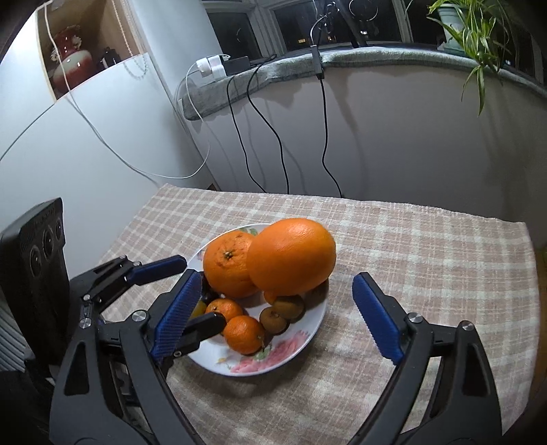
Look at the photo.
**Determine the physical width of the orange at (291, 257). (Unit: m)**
0.072 m

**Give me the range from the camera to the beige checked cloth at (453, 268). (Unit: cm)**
16.5 cm

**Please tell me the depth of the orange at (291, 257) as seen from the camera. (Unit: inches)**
6.0 in

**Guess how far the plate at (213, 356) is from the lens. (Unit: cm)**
16.1 cm

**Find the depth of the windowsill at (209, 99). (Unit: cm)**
45.7 cm

